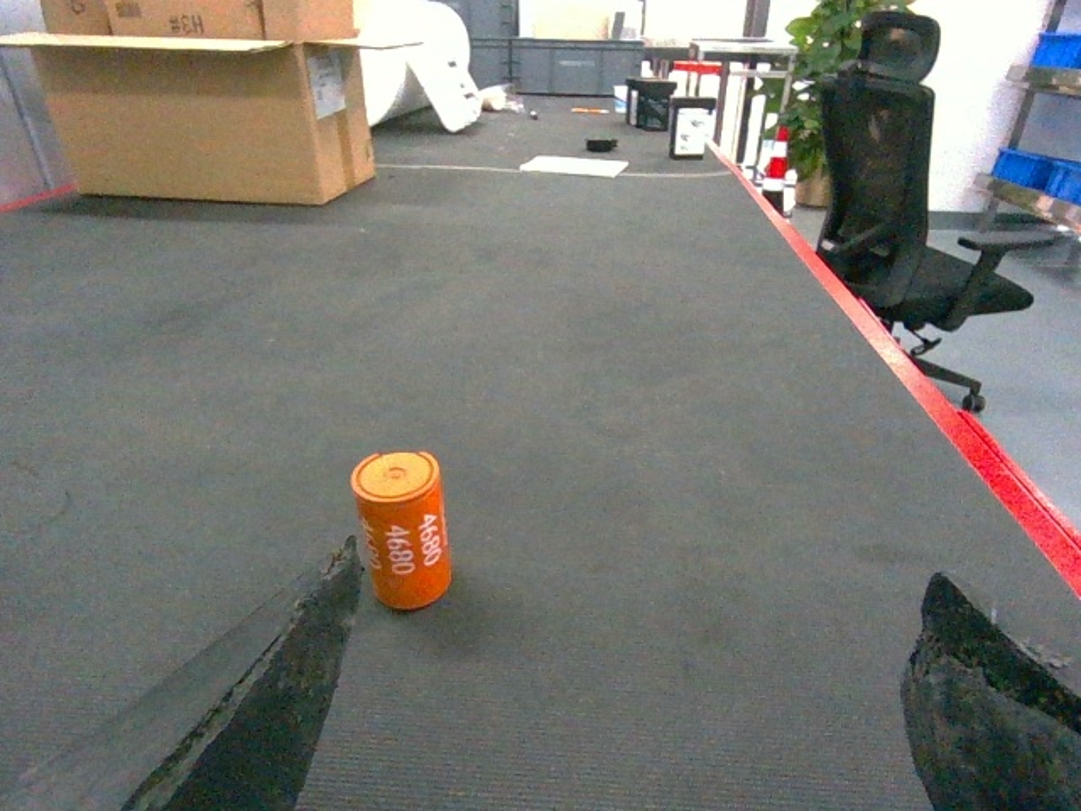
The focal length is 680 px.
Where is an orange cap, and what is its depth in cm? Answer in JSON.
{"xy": [404, 527], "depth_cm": 34.9}
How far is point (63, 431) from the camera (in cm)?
53.6
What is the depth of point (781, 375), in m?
0.649
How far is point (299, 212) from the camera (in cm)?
111.7
